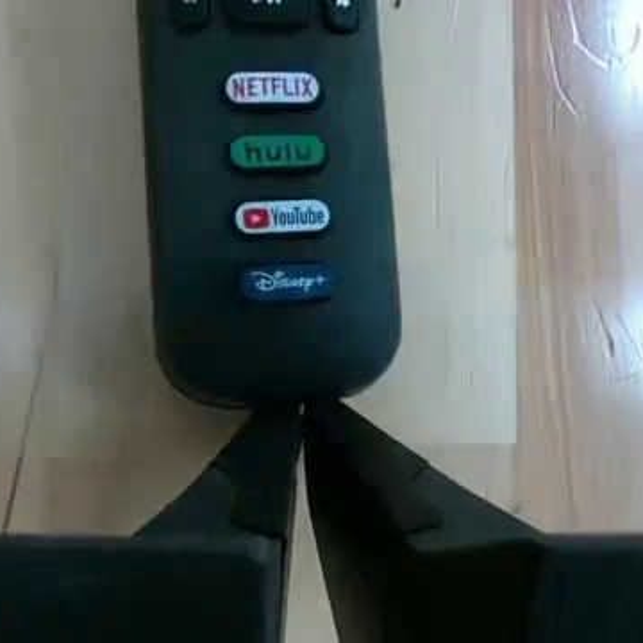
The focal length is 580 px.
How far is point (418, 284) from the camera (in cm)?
12.4
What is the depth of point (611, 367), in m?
0.132
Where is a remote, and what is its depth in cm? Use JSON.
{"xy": [277, 311], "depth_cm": 9.5}
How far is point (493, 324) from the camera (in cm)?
12.7
